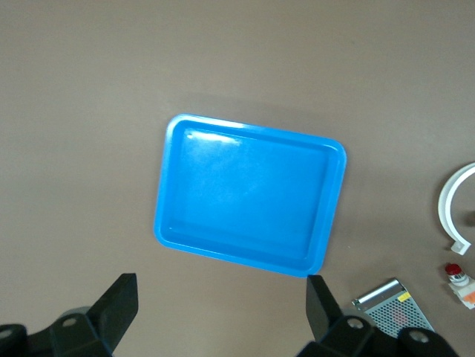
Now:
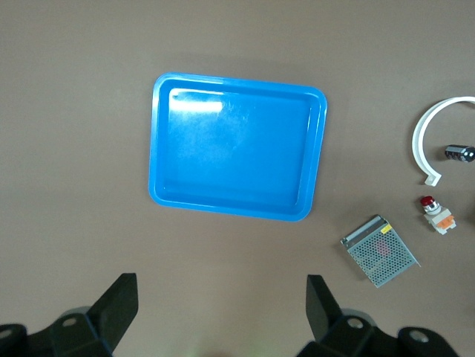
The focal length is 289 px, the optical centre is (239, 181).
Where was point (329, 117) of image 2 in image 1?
[348, 170]
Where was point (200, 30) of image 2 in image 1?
[220, 72]
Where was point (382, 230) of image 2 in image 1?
[399, 298]
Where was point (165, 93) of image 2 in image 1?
[179, 132]
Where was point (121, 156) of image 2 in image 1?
[130, 191]
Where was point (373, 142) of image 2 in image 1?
[395, 200]
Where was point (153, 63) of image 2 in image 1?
[170, 102]
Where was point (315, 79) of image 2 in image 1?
[336, 130]
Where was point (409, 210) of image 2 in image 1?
[432, 276]
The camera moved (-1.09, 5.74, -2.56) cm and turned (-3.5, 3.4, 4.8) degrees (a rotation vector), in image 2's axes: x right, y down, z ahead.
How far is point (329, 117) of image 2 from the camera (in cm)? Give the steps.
Same point in image 1: (348, 170)
Lens distortion: small
Corrected for the turn = (348, 170) rotated by (3.5, -3.4, -4.8) degrees = (327, 144)
Shift in y = 144 − 117 = 27 px
Pixels from centre = 144 − 181 = -37 px
Depth = (focal length × move down − pixels from centre × move ahead) ÷ shift = (289 × 5.74 − (-37) × (-2.56)) ÷ 27 = (1658.86 − 94.72) ÷ 27 = 1564.14 ÷ 27 = 57.9 cm
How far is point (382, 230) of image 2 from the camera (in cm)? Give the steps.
Same point in image 1: (399, 298)
Lens distortion: small
Corrected for the turn = (399, 298) rotated by (3.5, -3.4, -4.8) degrees = (382, 262)
Shift in y = 262 − 230 = 32 px
Pixels from centre = 262 − 181 = 81 px
Depth = (focal length × move down − pixels from centre × move ahead) ÷ shift = (289 × 5.74 − 81 × (-2.56)) ÷ 32 = (1658.86 − (-207.36)) ÷ 32 = 1866.22 ÷ 32 = 58.3 cm
